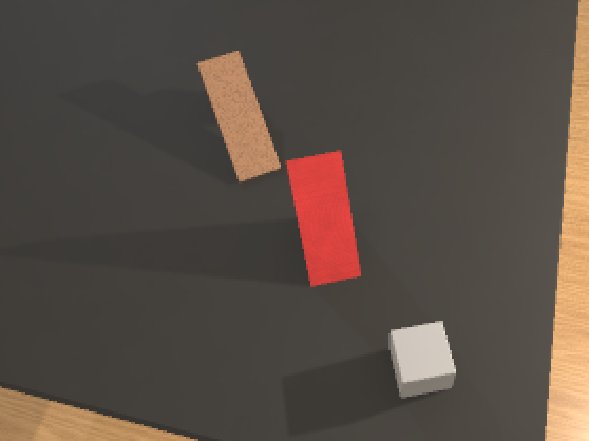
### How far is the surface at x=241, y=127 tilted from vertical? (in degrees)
64°

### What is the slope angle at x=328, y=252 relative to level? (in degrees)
57°

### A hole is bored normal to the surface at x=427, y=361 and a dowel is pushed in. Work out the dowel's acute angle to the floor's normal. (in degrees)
0°

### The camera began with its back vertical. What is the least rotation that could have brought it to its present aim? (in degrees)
60°

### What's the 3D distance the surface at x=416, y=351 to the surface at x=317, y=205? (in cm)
19.6 cm

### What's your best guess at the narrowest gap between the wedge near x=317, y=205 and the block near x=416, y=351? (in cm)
9.6 cm

